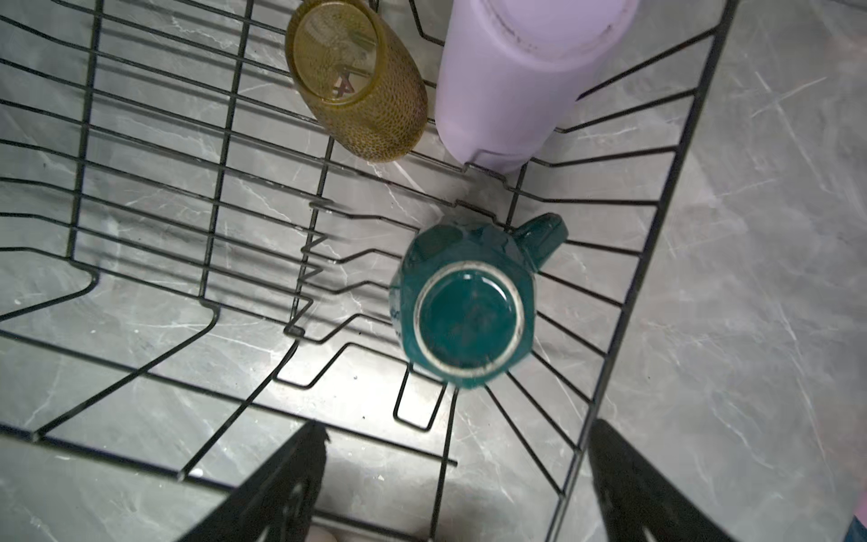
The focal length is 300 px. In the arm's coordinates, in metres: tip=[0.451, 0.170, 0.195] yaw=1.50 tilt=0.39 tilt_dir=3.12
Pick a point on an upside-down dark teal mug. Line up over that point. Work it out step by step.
Upside-down dark teal mug: at (464, 319)
Going straight down, the gripper lands at: (452, 381)
Offset right in the picture ≈ 0.005 m
Offset up in the picture ≈ 0.024 m
Picture right, in the arm's axes = (cos(yaw), sin(yaw)) = (cos(1.50), sin(1.50)) = (0.071, 0.997)
Picture up, in the arm's axes = (-sin(yaw), cos(yaw)) = (-0.997, 0.071)
Move = offset right × picture right + offset up × picture up = 0.005 × (0.071, 0.997) + 0.024 × (-0.997, 0.071) = (-0.024, 0.007) m
Target = tip + move = (0.451, 0.170) + (-0.024, 0.007) = (0.427, 0.177) m
Distance to move = √((-0.024)² + 0.007²) = 0.025 m
Lined up already (within 0.02 m)? 0.025 ≥ 0.02, so no
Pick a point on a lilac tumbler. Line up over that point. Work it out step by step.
Lilac tumbler: at (515, 79)
Going straight down, the gripper lands at: (452, 381)
Offset right in the picture ≈ 0.022 m
Offset up in the picture ≈ 0.109 m
Picture right, in the arm's axes = (cos(yaw), sin(yaw)) = (cos(1.50), sin(1.50)) = (0.071, 0.997)
Picture up, in the arm's axes = (-sin(yaw), cos(yaw)) = (-0.997, 0.071)
Move = offset right × picture right + offset up × picture up = 0.022 × (0.071, 0.997) + 0.109 × (-0.997, 0.071) = (-0.107, 0.030) m
Target = tip + move = (0.451, 0.170) + (-0.107, 0.030) = (0.344, 0.200) m
Distance to move = √((-0.107)² + 0.030²) = 0.111 m
Lined up already (within 0.02 m)? 0.111 ≥ 0.02, so no
